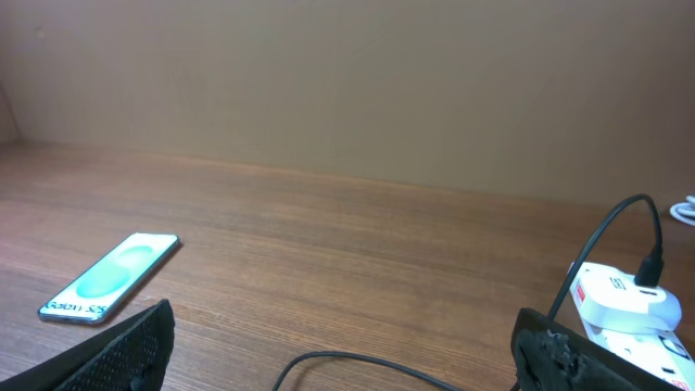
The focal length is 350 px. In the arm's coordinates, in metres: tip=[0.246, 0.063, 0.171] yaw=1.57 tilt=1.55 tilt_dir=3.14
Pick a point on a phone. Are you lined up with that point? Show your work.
Phone: pixel (85, 302)
Going straight down, the gripper lands: below the picture
Error right in the picture ≈ -0.253 m
Error up in the picture ≈ 0.191 m
Picture right, in the arm's axes = (cos(yaw), sin(yaw)) = (cos(1.57), sin(1.57)) = (0.001, 1.000)
Picture up, in the arm's axes = (-sin(yaw), cos(yaw)) = (-1.000, 0.001)
Move = error right × picture right + error up × picture up = -0.253 × (0.001, 1.000) + 0.191 × (-1.000, 0.001) = (-0.191, -0.253) m
Goal = tip + move = (0.246, 0.063) + (-0.191, -0.253) = (0.055, -0.190) m
Distance to move = √((-0.191)² + (-0.253)²) = 0.317 m
Lined up (within 0.02 m)? 0.317 ≥ 0.02, so no
